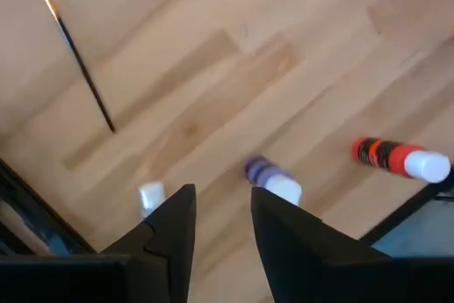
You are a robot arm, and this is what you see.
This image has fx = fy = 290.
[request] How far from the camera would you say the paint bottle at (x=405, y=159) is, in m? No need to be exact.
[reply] About 0.27 m from the camera.
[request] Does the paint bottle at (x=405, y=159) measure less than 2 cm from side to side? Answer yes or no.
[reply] No
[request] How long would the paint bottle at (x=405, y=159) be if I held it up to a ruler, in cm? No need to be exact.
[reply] It's about 10 cm long.
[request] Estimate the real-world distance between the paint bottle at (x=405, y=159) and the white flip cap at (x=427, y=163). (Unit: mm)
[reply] Best guess: 19 mm.
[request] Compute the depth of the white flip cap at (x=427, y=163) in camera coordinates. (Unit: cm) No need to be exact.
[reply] The depth is 25 cm.
